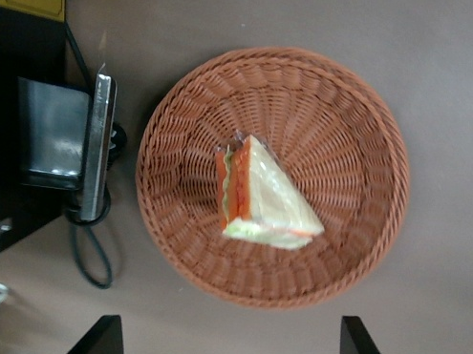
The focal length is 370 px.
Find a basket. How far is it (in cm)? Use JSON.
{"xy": [364, 151], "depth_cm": 41.5}
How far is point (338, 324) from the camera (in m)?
0.510
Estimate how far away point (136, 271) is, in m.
0.505
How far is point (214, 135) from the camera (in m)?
0.421
